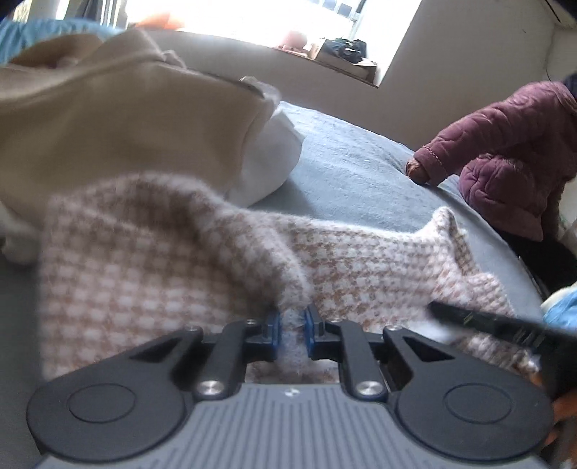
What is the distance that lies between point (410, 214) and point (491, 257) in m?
0.209

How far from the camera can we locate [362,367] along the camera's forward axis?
0.070 metres

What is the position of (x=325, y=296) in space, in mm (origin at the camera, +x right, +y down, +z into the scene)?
(20, 30, 158)

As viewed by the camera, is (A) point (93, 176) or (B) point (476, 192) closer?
(A) point (93, 176)

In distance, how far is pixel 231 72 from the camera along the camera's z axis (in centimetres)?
108.6

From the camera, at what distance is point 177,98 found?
17.7 centimetres

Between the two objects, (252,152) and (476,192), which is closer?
(252,152)

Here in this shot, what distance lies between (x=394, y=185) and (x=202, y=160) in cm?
34.8

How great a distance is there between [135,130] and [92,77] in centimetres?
6.4

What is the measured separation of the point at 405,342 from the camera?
0.082 m

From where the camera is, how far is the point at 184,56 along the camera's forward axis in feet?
3.255

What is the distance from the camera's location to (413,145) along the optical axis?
1356 mm

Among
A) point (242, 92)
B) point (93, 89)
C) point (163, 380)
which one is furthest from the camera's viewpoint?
point (242, 92)

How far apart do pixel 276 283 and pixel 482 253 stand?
1.426 feet

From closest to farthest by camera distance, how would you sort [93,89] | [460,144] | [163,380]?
[163,380], [93,89], [460,144]

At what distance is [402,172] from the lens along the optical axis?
523 mm

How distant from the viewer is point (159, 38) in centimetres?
89.5

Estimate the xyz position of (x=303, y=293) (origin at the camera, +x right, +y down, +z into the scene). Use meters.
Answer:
(0.005, 0.024, 0.136)

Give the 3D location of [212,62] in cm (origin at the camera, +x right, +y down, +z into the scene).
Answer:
(-38.8, -88.3, 103.8)

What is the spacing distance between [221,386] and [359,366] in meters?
0.039

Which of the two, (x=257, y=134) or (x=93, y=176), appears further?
(x=257, y=134)

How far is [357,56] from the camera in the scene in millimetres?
1201

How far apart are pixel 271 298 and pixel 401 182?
418 millimetres
